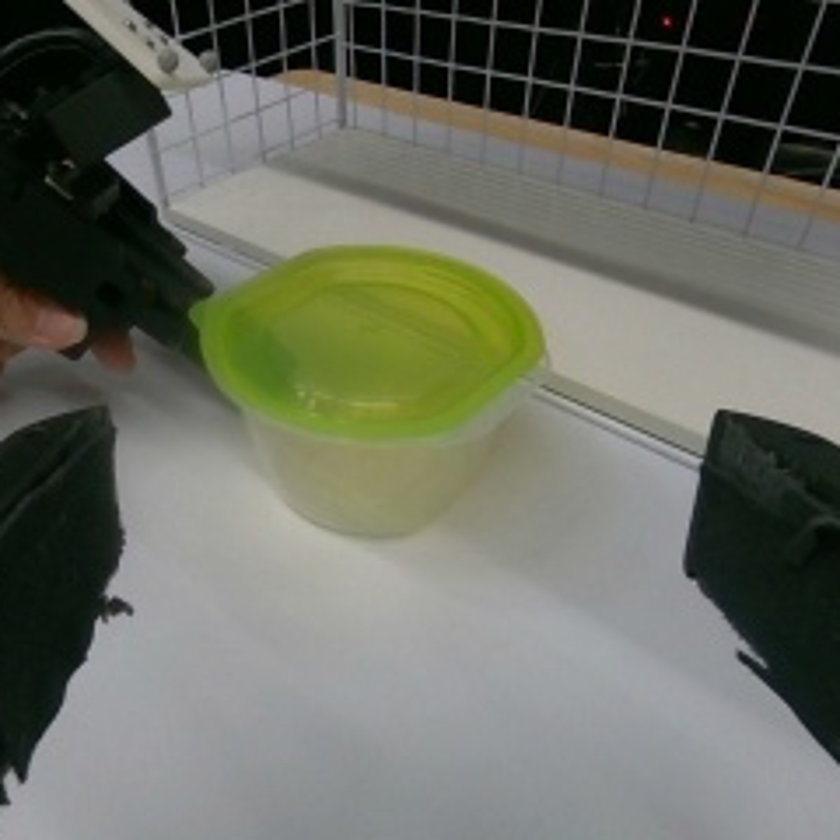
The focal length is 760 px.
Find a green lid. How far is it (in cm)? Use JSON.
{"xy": [372, 341], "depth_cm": 24.9}
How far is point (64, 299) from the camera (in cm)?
25.9
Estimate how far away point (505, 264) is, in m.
0.365
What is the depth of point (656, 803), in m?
0.187
